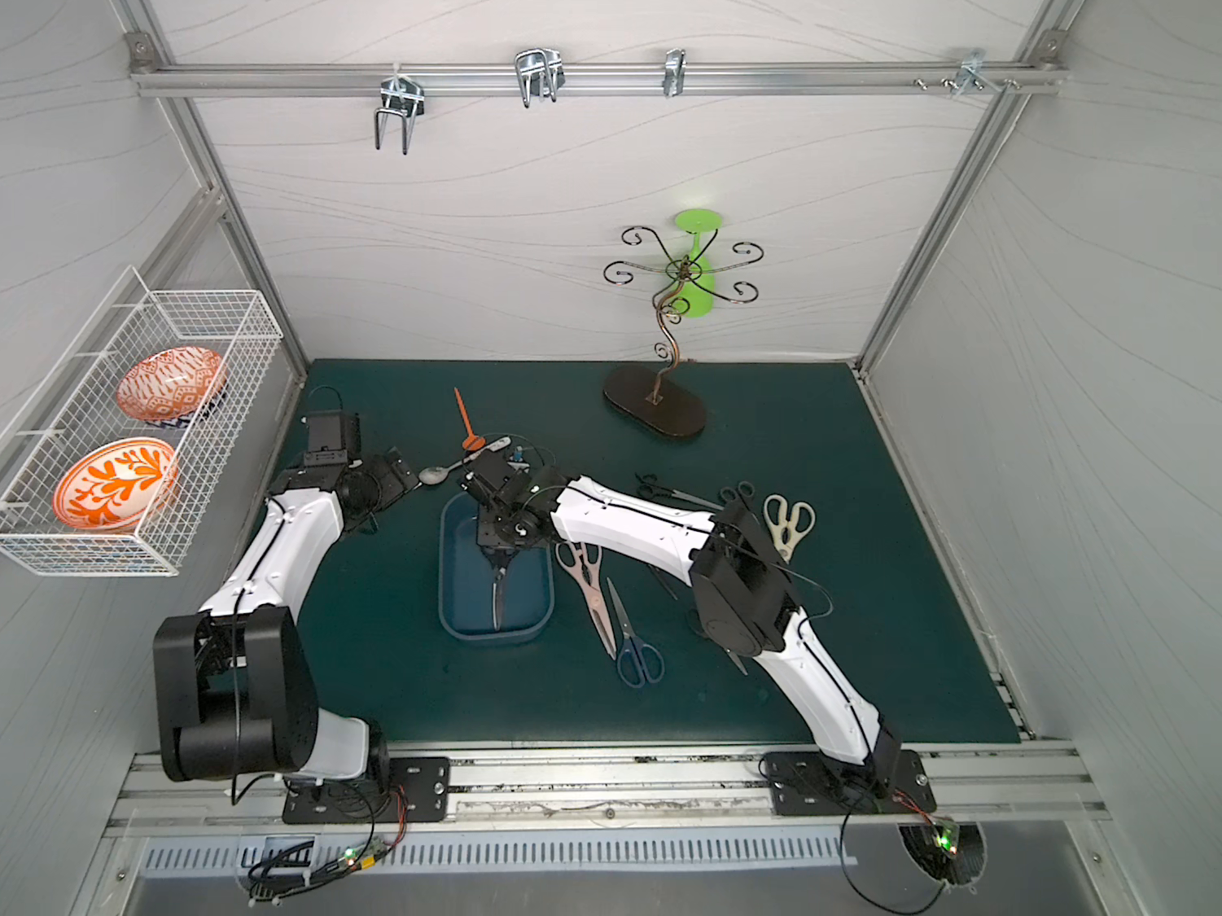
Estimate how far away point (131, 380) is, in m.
0.704
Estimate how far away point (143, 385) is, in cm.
71.8
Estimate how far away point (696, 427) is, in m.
1.121
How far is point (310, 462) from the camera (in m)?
0.690
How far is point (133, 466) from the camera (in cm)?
65.4
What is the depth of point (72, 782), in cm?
67.7
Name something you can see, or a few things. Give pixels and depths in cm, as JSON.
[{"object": "black metal tree stand", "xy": [664, 403], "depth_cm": 115.1}, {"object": "white wire basket", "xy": [115, 463], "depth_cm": 64.6}, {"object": "blue handled scissors", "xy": [640, 661], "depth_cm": 84.9}]
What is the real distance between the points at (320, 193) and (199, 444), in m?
0.516
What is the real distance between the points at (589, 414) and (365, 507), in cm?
50.5
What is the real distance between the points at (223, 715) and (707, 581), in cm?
40.1
